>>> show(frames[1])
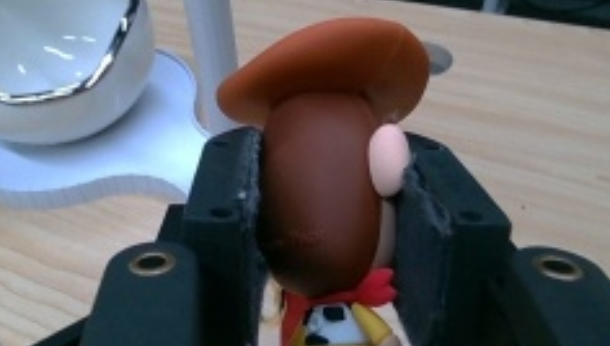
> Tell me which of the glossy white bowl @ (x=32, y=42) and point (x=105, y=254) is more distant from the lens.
the glossy white bowl @ (x=32, y=42)
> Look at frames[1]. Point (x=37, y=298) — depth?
28.3 centimeters
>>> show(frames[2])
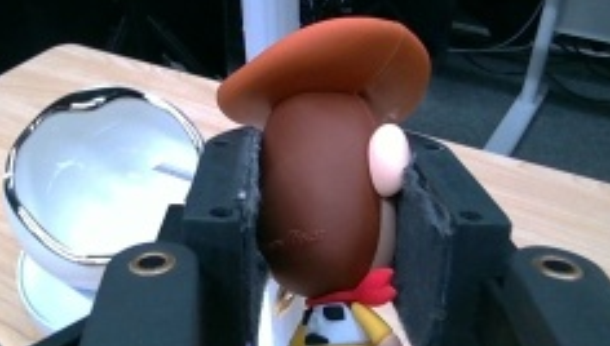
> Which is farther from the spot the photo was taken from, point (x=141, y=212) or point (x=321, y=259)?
point (x=141, y=212)
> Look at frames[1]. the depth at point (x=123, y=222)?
31.9 centimeters
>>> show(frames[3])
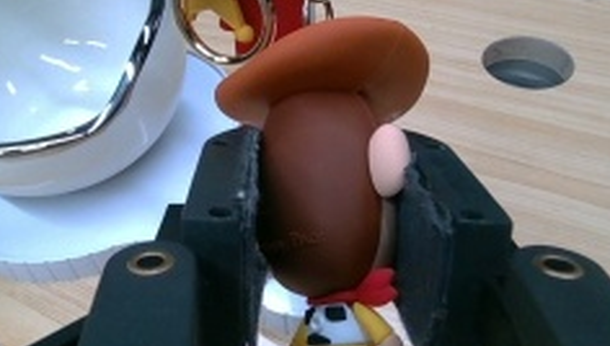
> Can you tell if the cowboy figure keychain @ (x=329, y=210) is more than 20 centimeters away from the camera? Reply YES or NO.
NO
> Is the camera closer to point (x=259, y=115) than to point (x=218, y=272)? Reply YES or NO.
NO
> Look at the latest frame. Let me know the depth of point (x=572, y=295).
6.6 centimeters
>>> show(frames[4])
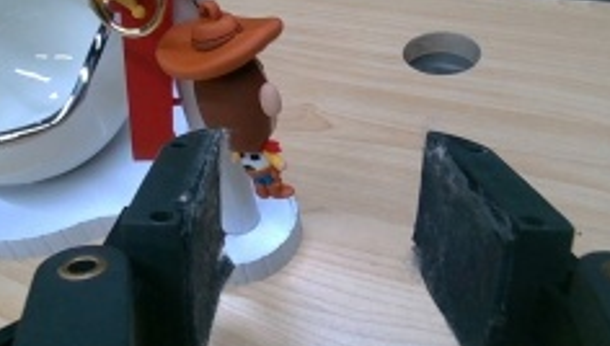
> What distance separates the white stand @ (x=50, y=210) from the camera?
29.5 centimeters
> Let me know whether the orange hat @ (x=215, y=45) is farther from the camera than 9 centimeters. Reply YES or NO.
YES
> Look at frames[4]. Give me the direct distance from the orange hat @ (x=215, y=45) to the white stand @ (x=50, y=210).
18.0 centimeters
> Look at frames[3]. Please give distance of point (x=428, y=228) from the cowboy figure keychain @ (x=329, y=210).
1.6 centimeters
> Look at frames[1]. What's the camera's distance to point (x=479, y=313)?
7.8 centimeters
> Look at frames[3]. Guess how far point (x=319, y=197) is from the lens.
9.0 centimeters
